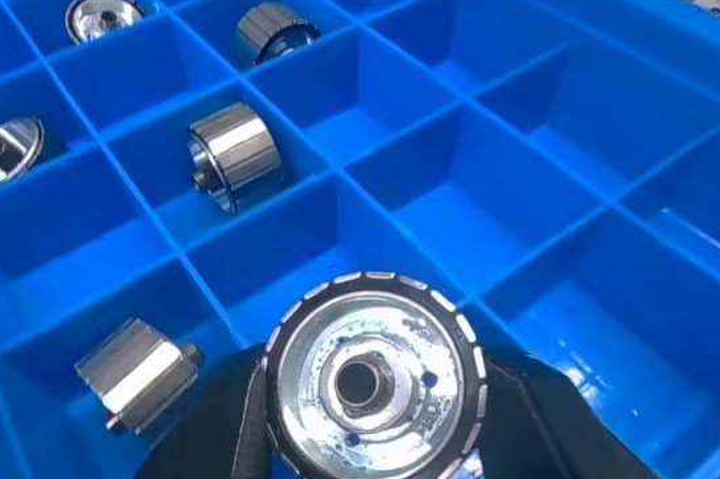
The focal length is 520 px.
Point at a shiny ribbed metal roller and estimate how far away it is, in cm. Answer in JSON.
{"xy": [233, 151], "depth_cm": 15.9}
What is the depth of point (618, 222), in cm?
13.5
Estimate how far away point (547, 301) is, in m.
0.16
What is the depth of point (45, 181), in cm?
15.6
